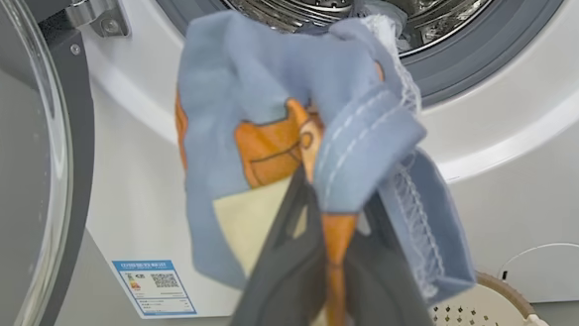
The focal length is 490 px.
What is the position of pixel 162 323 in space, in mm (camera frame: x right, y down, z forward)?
(-156, 196, 659)

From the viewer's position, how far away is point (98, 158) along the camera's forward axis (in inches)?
17.84

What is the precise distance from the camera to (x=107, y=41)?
39.3 cm

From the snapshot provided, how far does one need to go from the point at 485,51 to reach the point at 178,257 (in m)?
0.371

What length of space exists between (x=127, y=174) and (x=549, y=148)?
1.242ft

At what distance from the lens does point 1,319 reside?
247mm

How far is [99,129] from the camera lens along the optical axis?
431mm

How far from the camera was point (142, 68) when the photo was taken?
408 mm

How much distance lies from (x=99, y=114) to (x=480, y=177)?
0.337 m

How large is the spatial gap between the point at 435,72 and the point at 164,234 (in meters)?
0.313

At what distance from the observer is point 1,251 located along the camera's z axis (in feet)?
0.917

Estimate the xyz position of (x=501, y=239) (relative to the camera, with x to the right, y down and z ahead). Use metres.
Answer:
(0.215, 0.079, 0.494)

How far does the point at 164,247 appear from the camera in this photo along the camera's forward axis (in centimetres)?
53.5

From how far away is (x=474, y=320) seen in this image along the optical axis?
503 millimetres

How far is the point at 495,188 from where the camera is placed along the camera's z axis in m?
0.447

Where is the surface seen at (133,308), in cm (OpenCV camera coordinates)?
(-19.7, 18.2, 67.8)

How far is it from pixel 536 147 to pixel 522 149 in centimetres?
1.2

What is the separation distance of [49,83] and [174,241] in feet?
1.030
